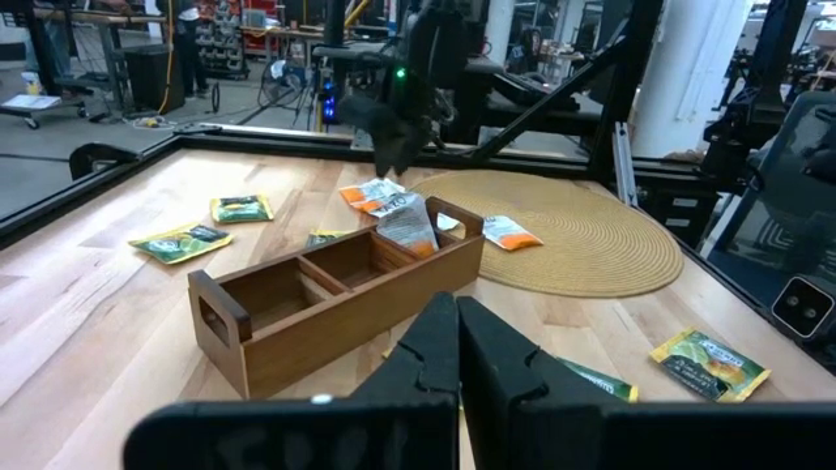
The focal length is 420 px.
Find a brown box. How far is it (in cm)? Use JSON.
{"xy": [341, 294], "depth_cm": 29.5}
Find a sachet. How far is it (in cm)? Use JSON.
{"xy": [412, 222], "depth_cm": 39.0}
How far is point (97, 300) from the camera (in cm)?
33.5
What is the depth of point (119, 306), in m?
0.33
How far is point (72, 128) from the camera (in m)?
3.10
